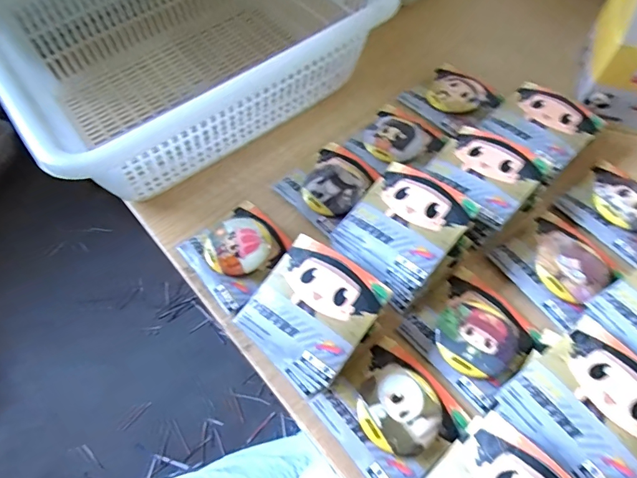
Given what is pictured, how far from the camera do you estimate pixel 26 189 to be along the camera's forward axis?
3.965 feet

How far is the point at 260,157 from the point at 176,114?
0.123m

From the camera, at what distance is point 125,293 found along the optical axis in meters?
1.137

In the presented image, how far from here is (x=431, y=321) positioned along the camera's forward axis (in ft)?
1.136

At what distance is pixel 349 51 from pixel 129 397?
36.34 inches

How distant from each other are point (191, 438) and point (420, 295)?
31.80 inches

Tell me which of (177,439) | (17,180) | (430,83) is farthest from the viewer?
(17,180)

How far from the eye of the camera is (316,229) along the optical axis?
401mm

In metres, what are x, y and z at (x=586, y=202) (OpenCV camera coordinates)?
(0.239, -0.033, 0.403)

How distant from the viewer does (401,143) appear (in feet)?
1.413

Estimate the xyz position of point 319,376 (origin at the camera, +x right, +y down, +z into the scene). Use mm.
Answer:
(0, 94, 301)

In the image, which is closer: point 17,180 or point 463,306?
point 463,306

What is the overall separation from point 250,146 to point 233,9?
22.6 centimetres

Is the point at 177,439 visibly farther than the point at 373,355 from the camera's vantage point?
Yes

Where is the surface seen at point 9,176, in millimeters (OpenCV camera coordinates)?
(-892, -182, 1204)

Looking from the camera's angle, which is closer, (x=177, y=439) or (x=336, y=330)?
(x=336, y=330)

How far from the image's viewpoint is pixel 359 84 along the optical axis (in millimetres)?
480

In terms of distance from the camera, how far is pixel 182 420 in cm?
97.5

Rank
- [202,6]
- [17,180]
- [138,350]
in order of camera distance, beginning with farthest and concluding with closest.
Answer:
1. [17,180]
2. [138,350]
3. [202,6]

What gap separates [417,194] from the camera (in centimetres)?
36.0

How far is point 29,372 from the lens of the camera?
1033 millimetres

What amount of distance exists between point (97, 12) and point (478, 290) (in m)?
0.517

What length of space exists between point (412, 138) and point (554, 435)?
273 millimetres
